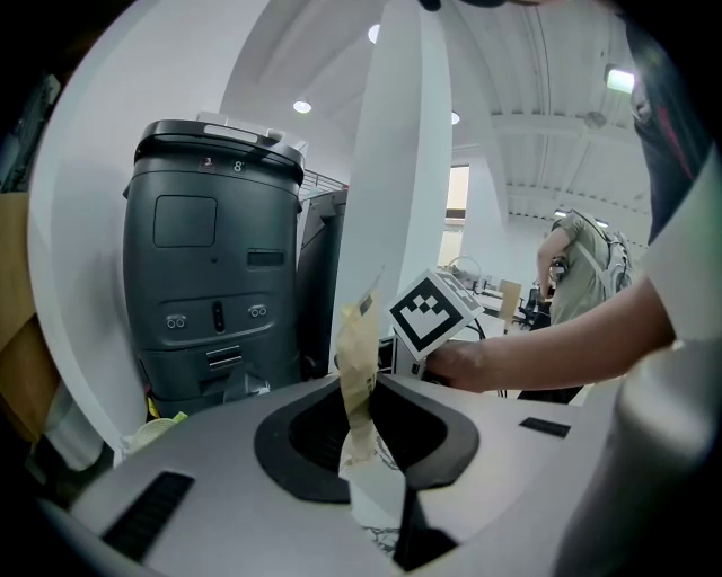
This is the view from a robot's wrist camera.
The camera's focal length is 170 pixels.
the surface at 388,214 distance to camera = 38.0cm
the surface at 324,243 distance from viewpoint = 79.4cm
depth gap the surface at 486,263 vs the surface at 329,380 = 383.4cm
depth of the surface at 476,148 = 334.9cm
depth at the surface at 492,215 = 366.2cm
the surface at 304,207 depth from viewpoint = 88.7cm
